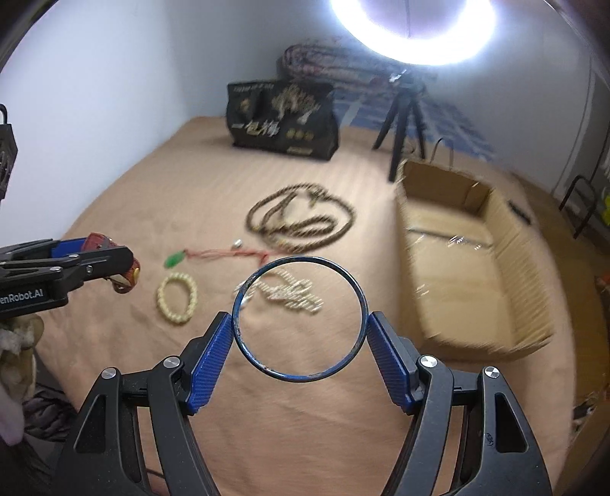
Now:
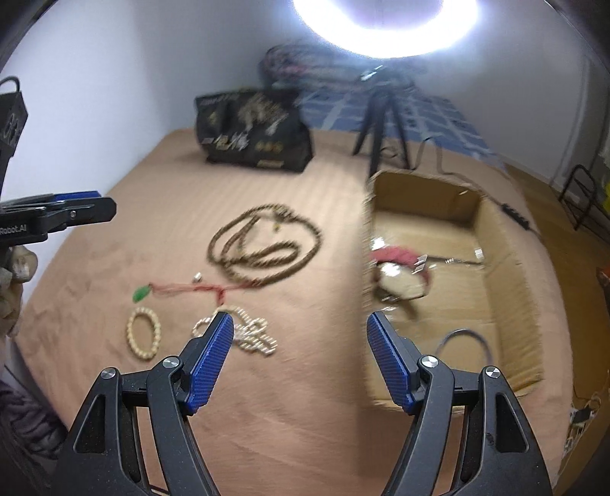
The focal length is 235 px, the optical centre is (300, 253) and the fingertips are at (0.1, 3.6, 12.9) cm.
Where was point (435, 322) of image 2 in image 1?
[455, 289]
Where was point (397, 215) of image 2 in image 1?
[419, 201]
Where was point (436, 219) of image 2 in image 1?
[452, 207]
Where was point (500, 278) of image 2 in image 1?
[508, 256]
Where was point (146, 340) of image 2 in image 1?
[180, 304]
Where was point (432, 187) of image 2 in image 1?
[449, 178]
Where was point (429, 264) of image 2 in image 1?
[447, 243]
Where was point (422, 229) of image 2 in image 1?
[441, 214]
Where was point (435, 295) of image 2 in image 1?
[454, 268]
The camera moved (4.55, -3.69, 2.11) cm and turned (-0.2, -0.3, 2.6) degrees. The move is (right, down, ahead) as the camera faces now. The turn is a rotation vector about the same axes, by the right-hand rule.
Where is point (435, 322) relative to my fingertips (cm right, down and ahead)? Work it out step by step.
Same point in image 1: (455, 289)
Lens distortion: too large to triangulate
Estimated depth ≈ 19.7 cm
Right of the camera ≈ 13.4 cm
Down from the camera ≈ 6.8 cm
From the fingertips = (right, down, depth) - fingertips = (13.4, 6.8, 19.7) - (0.1, 3.6, 12.9) = (13.3, 3.2, 6.8) cm
Is that point where the fingertips would close? no
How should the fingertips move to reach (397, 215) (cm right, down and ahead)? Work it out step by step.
Same point in image 1: (419, 201)
Lens distortion: too large to triangulate
Estimated depth ≈ 29.3 cm
Right of the camera ≈ 13.0 cm
Down from the camera ≈ -5.0 cm
From the fingertips = (right, down, depth) - fingertips = (13.0, -5.0, 29.3) - (0.1, 3.6, 12.9) = (12.9, -8.6, 16.4) cm
Is that point where the fingertips would close? no
